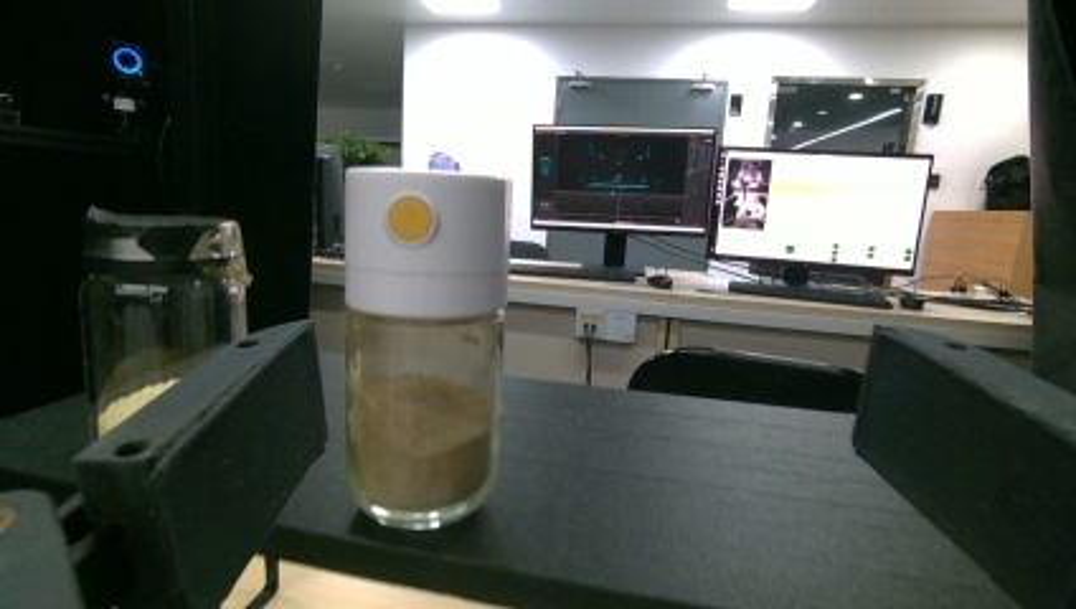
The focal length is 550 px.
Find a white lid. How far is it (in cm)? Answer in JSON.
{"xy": [425, 216], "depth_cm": 17.3}
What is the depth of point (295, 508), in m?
0.212
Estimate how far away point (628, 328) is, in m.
1.545
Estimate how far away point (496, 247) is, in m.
0.190
